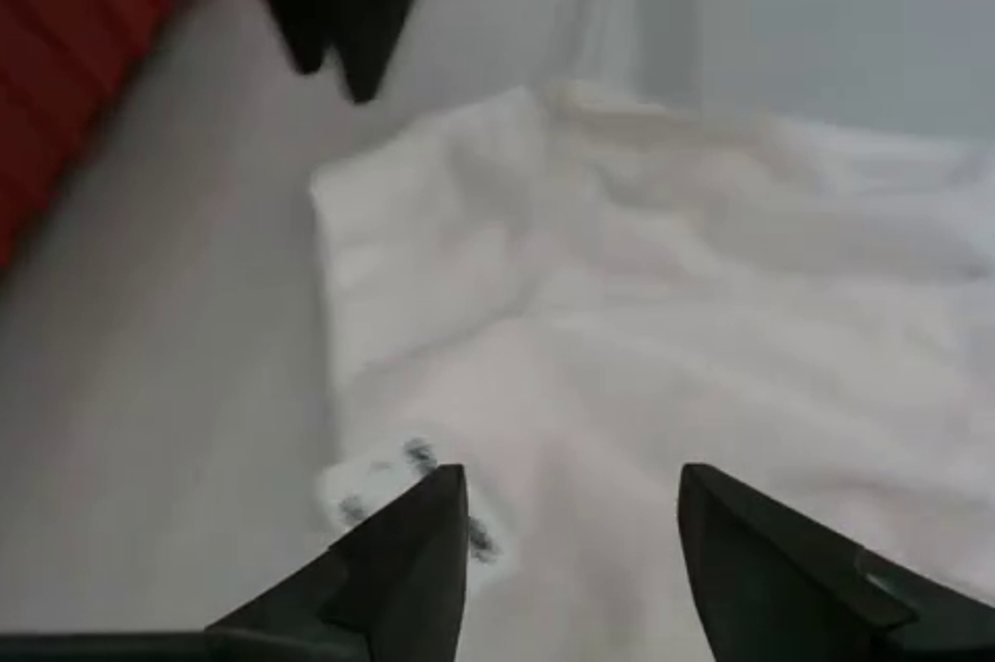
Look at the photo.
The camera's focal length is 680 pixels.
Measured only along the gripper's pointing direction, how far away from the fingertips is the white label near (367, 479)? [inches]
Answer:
~3.0 inches
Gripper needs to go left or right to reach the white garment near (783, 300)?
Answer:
right
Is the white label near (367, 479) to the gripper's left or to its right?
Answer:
left
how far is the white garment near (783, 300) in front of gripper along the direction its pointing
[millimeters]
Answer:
~90 millimeters
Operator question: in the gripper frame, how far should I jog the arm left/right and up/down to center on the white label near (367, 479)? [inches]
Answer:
2.0 inches left / 1.5 inches down
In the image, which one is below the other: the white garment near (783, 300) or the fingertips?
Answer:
the fingertips
